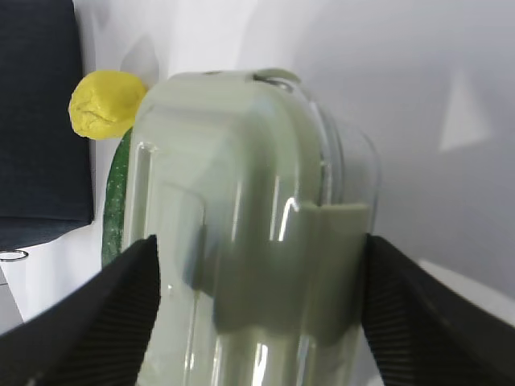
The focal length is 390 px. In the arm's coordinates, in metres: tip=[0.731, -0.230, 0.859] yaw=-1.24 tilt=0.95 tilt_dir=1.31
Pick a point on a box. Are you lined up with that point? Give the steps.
Box: at (250, 233)
Going straight down, the gripper lands at: (255, 260)
Gap right in the picture: about 0.012 m
Gap up in the picture: about 0.011 m
Picture right, in the arm's axes = (cos(yaw), sin(yaw)) = (cos(-1.24), sin(-1.24)) = (0.325, -0.946)
Picture up, in the arm's axes = (-sin(yaw), cos(yaw)) = (0.946, 0.325)
Move = gap right * picture right + gap up * picture up = 0.012 * (0.325, -0.946) + 0.011 * (0.946, 0.325) = (0.014, -0.008) m
Target = tip + move = (0.731, -0.230) + (0.014, -0.008) = (0.745, -0.238) m
Distance to move = sqrt(0.014^2 + (-0.008)^2) = 0.016 m
Lined up (within 0.02 m)? 0.016 < 0.02, so yes
